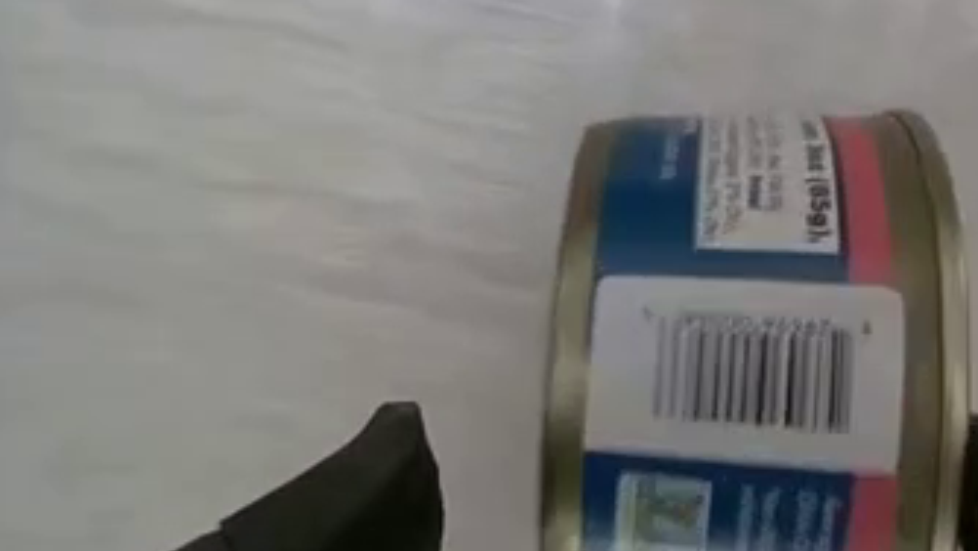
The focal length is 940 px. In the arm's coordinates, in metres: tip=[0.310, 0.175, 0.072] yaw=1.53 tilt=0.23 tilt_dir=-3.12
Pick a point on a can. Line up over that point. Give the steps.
Can: pixel (756, 373)
Going straight down, the gripper lands at: (707, 440)
Offset right in the image ≈ 0.005 m
Offset up in the image ≈ 0.011 m
Image right, in the arm's axes = (cos(yaw), sin(yaw)) = (cos(1.53), sin(1.53)) = (0.041, 0.999)
Image up, in the arm's axes = (-sin(yaw), cos(yaw)) = (-0.999, 0.041)
Move = offset right × image right + offset up × image up = 0.005 × (0.041, 0.999) + 0.011 × (-0.999, 0.041) = (-0.011, 0.005) m
New position = tip + move = (0.310, 0.175) + (-0.011, 0.005) = (0.299, 0.180) m
Length of the move = √((-0.011)² + 0.005²) = 0.012 m
Lined up before the move (within 0.02 m)? 0.012 < 0.02, so yes
